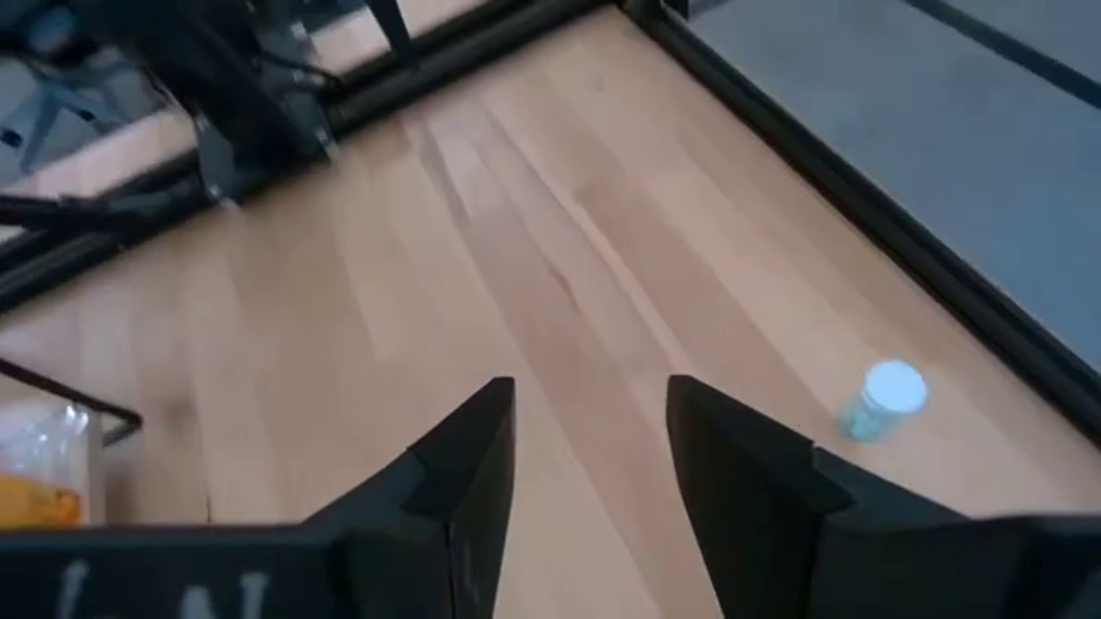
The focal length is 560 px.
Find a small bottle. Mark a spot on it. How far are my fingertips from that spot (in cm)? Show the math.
Where the fingertips would meet: at (606, 401), depth ≈ 10.9 cm
Small bottle: at (891, 396), depth ≈ 26.4 cm
Forward = object depth - fingertip depth = 26.4 - 10.9 = 15.5 cm
Right of the fingertips ≈ 15.2 cm
Down from the fingertips ≈ 2.5 cm
Total distance = √(forward² + right² + down²) = √(15.5² + 15.2² + 2.5²) = 21.9 cm
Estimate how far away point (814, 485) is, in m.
0.06
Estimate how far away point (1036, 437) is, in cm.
29.8
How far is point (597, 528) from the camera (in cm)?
32.0
